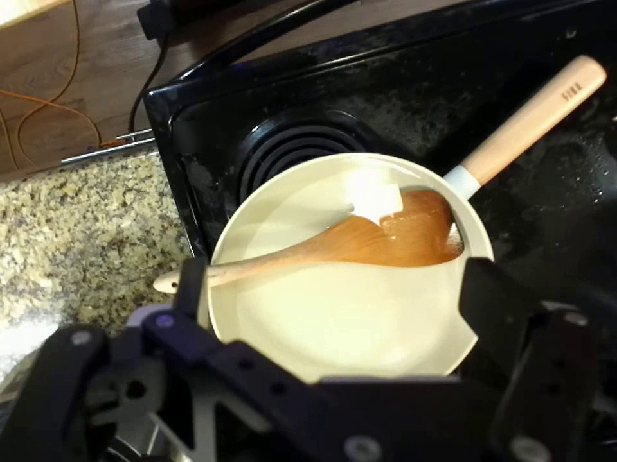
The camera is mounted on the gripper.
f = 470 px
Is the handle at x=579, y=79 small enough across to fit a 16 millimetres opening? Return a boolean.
false
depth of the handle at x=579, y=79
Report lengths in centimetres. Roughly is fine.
Depth: 41 centimetres.
